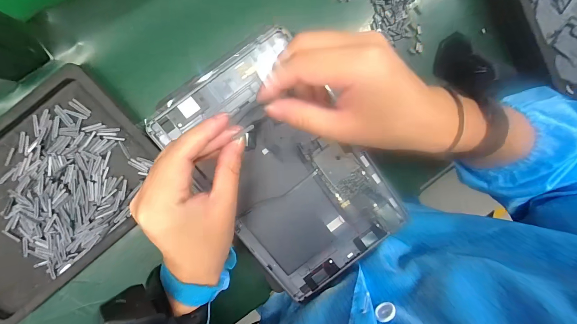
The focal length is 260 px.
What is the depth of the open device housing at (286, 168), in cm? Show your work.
Opposite edges: (210, 68), (361, 257)
Real size ~ 26.5 cm
Size in the image = sqrt((361 - 210)**2 + (257 - 68)**2) = 242 px
Distance from the camera = focal length * real size / size in the image = 260 * 26.5 / 242 = 28.5 cm
